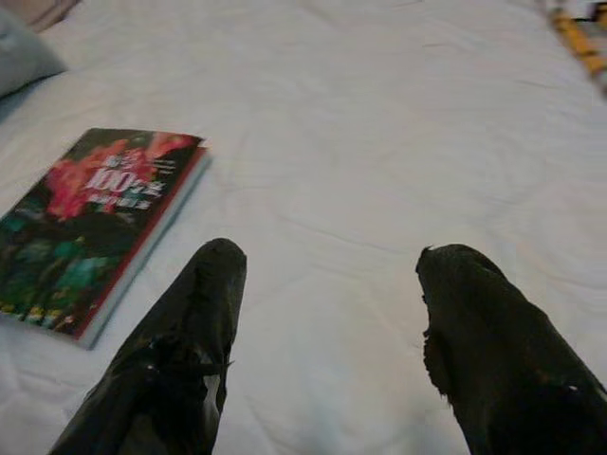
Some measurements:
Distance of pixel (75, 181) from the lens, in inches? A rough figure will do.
14 in.

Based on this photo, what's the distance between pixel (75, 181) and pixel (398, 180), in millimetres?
295 mm.

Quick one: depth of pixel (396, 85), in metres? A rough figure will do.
0.43 m.

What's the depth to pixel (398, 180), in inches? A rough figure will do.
13 in.

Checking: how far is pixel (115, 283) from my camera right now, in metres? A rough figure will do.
0.28 m.

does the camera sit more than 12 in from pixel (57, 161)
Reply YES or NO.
YES.

